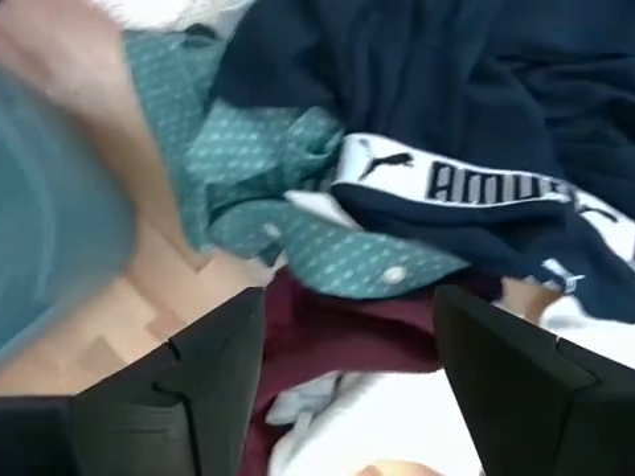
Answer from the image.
(1) Identify whichever of point (85, 192) and point (527, 230) lies farther from the camera.
Solution: Point (85, 192) is the farther one.
(2) In terms of distance from the camera, does point (306, 410) exceed point (234, 300)?
Solution: Yes.
(3) Tell which is farther away: point (547, 37) or point (539, 317).
Solution: Point (539, 317) is more distant.
(4) Camera distance of point (35, 283)?
Solution: Roughly 13.0 inches.
(5) Tell me the distance between point (527, 230) and point (85, 192).
Solution: Roughly 9.7 inches.
(6) How far does point (35, 283) sit from point (539, 317)?
Solution: They're about 14.6 inches apart.
(7) need distance point (234, 300) to point (306, 410)
Solution: Best guess: 7.9 inches.
